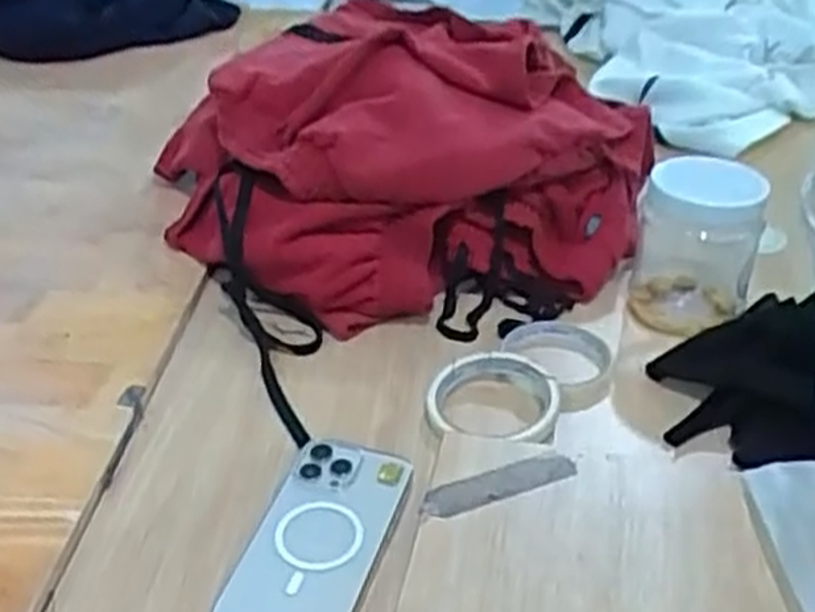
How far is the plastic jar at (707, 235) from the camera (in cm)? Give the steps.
Opposite edges: (712, 157), (682, 337)
True span ~ 15.0 cm
Span in the image = sqrt((712 - 682)**2 + (337 - 157)**2) = 182 px
Focal length ~ 970 px
Depth = focal length * true span / span in the image = 970 * 15.0 / 182 = 79.9 cm
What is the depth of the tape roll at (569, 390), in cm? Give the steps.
Opposite edges: (525, 323), (600, 400)
True span ~ 8.4 cm
Span in the image = sqrt((600 - 525)**2 + (400 - 323)**2) = 107 px
Depth = focal length * true span / span in the image = 970 * 8.4 / 107 = 76.1 cm
